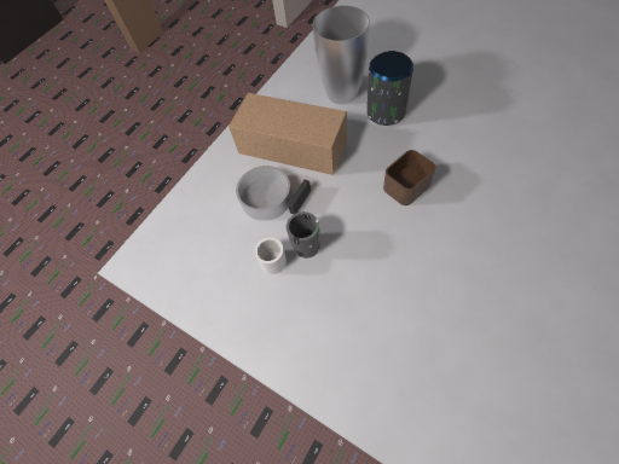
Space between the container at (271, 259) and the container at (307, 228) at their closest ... 0.5 inches
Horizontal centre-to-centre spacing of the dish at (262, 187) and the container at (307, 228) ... 4.7 inches
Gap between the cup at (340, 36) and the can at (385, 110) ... 0.7 inches
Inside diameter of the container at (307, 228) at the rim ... 1.6 inches
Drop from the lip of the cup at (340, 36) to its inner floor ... 5.6 inches
